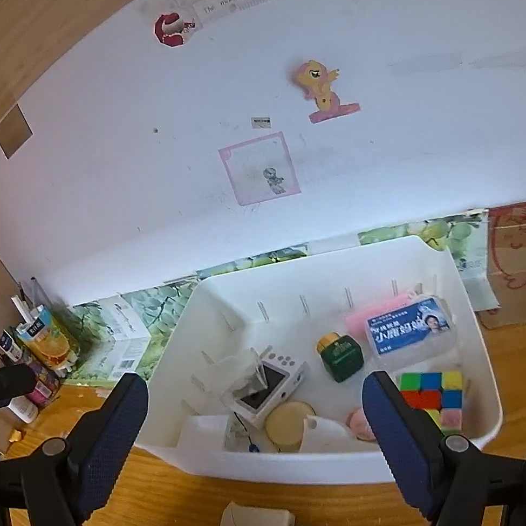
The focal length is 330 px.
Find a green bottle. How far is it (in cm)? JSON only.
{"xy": [339, 353], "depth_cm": 31.2}
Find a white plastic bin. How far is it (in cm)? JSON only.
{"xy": [285, 306], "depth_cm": 42.9}
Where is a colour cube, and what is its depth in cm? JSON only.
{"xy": [438, 391], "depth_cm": 21.9}
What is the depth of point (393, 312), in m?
0.329
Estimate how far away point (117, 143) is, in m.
0.333
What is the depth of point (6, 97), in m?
0.300
